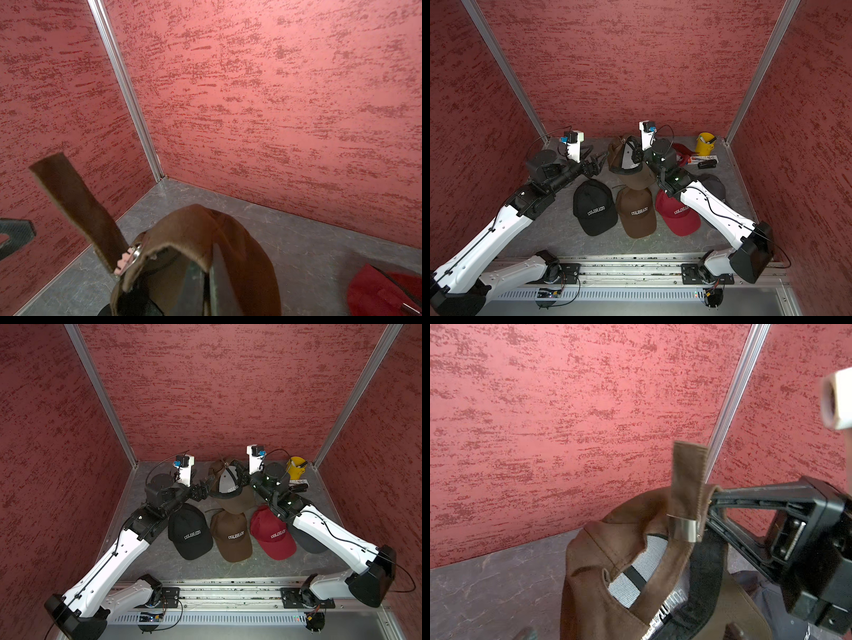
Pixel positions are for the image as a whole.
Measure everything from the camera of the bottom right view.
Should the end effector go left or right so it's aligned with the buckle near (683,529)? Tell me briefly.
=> Compared with the jaws, the buckle near (683,529) is off to the right.
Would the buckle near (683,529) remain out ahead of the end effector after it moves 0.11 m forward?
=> Nope
